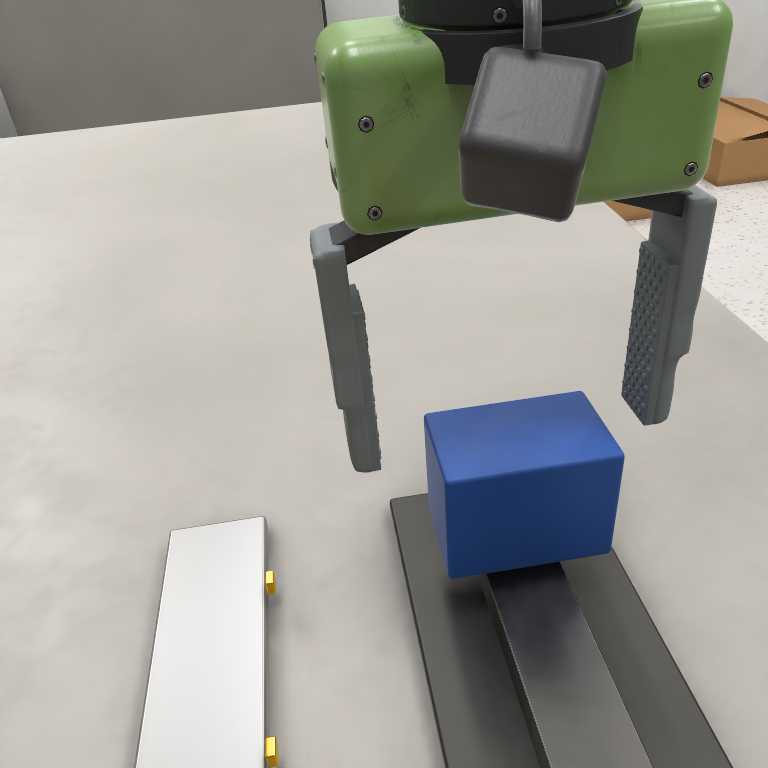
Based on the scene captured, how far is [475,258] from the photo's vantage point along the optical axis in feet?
2.07

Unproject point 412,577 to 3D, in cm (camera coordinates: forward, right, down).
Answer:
(33.0, 1.3, 9.0)

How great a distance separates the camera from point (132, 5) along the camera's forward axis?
2.07m

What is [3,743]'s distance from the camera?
0.29 m

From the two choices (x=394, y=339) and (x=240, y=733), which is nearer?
(x=240, y=733)

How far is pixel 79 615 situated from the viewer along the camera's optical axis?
337mm

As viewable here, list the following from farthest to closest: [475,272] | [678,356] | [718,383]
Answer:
1. [475,272]
2. [718,383]
3. [678,356]

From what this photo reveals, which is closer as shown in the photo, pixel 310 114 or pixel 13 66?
pixel 310 114

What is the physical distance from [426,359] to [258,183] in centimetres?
45.8

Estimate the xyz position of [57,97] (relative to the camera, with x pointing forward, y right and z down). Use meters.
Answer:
(2.175, -1.004, -0.881)

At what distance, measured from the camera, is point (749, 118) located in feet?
9.28

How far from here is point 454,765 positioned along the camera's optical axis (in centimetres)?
25.7

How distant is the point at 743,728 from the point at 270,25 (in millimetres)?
2292

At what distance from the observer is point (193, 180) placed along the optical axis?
34.82 inches

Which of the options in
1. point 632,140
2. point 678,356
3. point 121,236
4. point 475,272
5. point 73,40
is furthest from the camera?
point 73,40

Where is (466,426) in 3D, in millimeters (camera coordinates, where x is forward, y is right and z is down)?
(288, 34, 17)

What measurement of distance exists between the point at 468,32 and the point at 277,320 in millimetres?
406

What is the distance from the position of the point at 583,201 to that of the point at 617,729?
0.591 feet

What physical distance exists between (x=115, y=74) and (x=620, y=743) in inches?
93.52

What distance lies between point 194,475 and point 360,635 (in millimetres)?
153

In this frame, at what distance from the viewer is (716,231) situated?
2.45 metres

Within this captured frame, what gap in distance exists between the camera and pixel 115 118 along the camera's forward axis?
2231 mm

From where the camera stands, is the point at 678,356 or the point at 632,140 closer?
the point at 632,140
